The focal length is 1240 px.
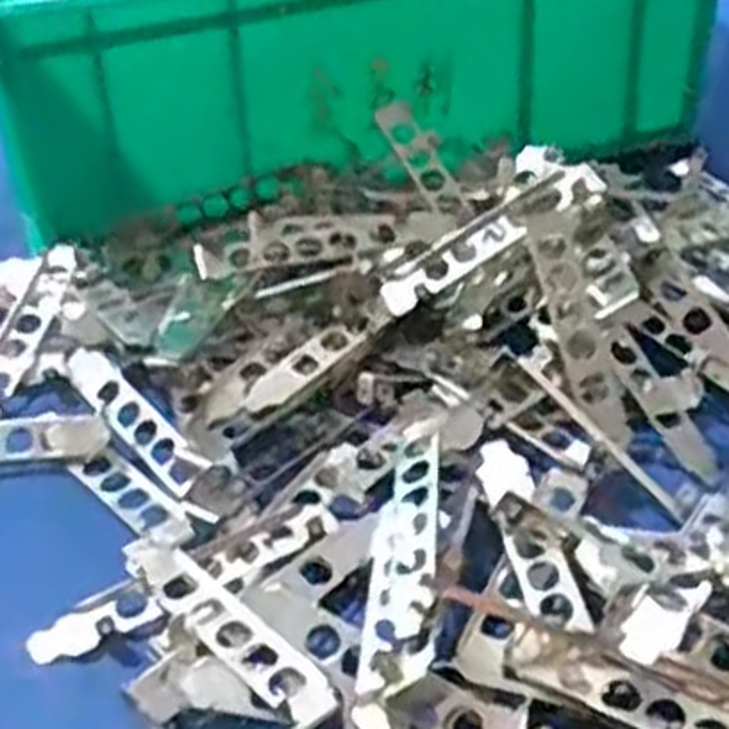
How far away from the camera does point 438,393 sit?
53.9cm

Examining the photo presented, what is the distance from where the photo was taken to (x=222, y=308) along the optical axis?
56.8 cm

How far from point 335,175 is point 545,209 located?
136 millimetres

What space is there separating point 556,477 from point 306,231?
0.568ft

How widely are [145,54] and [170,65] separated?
0.014m

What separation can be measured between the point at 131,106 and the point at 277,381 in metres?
0.184

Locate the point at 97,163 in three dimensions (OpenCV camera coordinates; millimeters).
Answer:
(-142, -107, 661)

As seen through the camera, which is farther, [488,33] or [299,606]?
[488,33]

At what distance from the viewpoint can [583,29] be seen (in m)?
0.675

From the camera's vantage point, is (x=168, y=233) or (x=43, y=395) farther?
(x=168, y=233)

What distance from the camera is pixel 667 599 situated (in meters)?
0.411

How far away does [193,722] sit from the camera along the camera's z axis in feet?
1.364

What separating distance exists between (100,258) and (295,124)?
0.414ft

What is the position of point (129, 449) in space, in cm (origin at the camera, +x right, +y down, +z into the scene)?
(-10.2, 3.7, 53.8)

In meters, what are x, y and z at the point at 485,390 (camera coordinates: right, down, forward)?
(0.053, 0.011, 0.538)

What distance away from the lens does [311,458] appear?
1.697ft

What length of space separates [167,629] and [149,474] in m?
0.098

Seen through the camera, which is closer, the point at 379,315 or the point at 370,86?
the point at 379,315

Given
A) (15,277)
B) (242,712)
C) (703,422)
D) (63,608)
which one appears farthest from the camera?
(15,277)

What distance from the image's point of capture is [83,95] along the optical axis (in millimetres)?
620

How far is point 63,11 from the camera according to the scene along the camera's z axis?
23.14 inches

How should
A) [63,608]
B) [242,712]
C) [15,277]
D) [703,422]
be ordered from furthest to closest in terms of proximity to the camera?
1. [15,277]
2. [703,422]
3. [63,608]
4. [242,712]

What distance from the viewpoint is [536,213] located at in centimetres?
55.4
